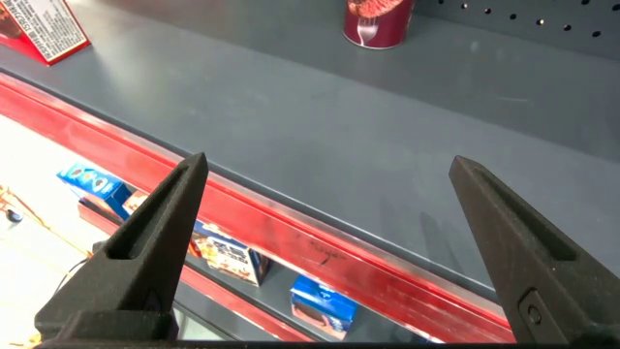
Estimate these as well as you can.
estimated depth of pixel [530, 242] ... 8.2 centimeters
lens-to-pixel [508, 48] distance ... 35.7 centimeters
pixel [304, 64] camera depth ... 33.1 centimeters
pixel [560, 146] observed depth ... 28.6 centimeters
